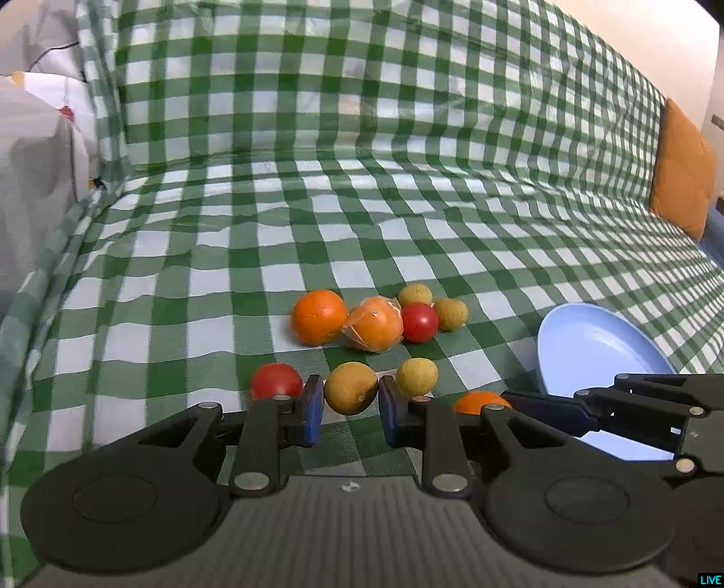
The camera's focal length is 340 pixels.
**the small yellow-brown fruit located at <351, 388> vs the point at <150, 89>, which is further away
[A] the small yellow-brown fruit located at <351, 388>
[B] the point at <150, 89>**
B

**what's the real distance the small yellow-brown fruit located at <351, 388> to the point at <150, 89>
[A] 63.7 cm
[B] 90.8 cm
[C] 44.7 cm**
C

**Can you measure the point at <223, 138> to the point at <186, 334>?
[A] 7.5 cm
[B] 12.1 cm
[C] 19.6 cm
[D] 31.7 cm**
D

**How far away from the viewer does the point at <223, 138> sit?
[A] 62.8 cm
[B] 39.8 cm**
B

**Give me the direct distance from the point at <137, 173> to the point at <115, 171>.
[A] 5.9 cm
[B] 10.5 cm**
A

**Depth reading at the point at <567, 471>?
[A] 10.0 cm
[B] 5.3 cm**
B

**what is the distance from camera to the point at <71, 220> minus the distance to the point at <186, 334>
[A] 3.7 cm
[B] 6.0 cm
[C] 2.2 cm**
A

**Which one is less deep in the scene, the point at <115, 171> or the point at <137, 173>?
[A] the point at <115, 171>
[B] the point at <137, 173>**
A

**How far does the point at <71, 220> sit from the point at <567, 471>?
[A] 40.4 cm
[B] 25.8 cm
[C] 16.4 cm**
A

